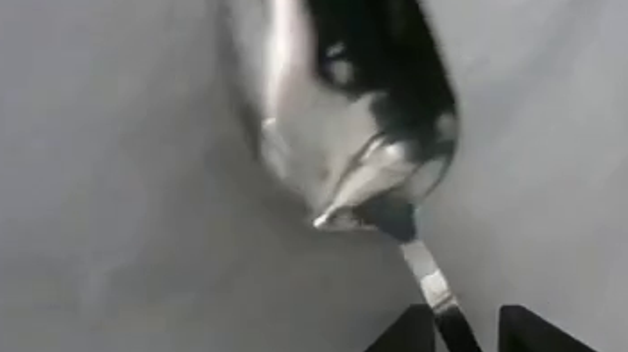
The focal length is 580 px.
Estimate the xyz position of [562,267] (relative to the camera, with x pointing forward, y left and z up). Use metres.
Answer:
(0.109, -0.050, -0.018)

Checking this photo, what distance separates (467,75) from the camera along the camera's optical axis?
0.105 metres

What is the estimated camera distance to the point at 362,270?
0.102 metres

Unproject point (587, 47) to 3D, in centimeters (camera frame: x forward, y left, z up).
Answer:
(10.8, -5.3, 2.5)

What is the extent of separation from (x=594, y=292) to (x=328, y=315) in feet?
0.182

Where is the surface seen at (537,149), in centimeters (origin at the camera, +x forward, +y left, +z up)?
(10.7, -4.3, 0.5)

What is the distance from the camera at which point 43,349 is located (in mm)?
96

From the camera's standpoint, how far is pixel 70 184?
9.7 centimetres

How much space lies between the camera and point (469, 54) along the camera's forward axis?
10.5 cm

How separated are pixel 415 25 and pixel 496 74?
1.8cm

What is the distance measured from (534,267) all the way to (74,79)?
0.086 meters

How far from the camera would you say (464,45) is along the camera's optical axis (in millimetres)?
105

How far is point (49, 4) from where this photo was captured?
9.6cm

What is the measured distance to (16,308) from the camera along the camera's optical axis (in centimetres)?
9.6

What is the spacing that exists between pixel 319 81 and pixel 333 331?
4.4 cm

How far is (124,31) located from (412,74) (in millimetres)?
47

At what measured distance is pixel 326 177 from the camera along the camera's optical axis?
3.89 inches

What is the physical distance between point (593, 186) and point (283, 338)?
6.7 cm
